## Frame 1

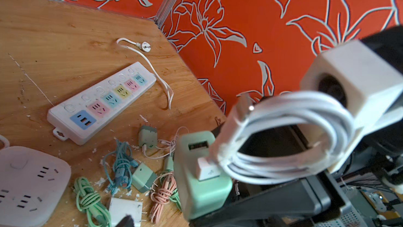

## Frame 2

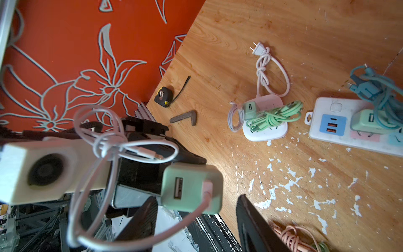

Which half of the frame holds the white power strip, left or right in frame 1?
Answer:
Left.
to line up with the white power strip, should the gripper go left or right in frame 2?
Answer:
Right.
